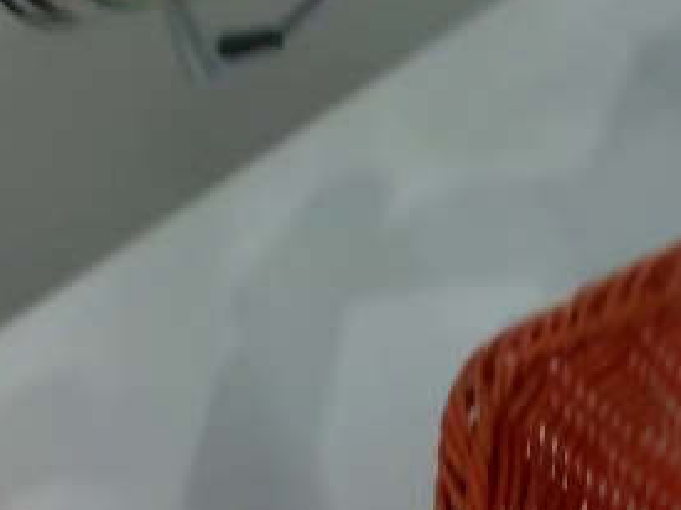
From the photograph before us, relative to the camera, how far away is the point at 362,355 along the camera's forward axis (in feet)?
2.363

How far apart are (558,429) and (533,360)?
2.9 centimetres

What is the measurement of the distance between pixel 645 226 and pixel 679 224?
0.70 inches

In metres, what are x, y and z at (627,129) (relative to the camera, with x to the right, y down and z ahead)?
(0.140, -0.061, 0.720)

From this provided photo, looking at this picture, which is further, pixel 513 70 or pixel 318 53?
pixel 318 53

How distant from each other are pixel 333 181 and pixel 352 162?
0.053ft

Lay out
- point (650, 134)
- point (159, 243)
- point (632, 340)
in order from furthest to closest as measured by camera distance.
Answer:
point (159, 243) → point (650, 134) → point (632, 340)

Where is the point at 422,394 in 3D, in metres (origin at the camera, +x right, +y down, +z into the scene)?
(0.037, 0.063, 0.679)

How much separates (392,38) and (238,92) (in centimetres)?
11.0

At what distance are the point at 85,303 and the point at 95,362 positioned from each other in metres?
0.062

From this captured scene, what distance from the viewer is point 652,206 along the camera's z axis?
672mm

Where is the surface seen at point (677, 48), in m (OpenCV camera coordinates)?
(0.169, -0.104, 0.742)

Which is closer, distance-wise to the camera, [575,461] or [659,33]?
[575,461]

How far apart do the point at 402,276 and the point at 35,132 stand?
0.361 m

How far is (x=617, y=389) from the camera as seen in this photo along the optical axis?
0.521 m

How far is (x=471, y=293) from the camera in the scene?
70.5cm

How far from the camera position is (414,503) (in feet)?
2.092

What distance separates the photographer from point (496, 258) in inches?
28.03

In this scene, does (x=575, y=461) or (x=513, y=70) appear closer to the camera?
(x=575, y=461)

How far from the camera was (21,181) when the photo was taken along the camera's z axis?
1.026 metres

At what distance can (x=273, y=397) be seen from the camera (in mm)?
738

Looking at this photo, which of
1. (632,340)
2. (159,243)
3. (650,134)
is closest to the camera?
(632,340)

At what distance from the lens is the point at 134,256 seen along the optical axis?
2.978 ft
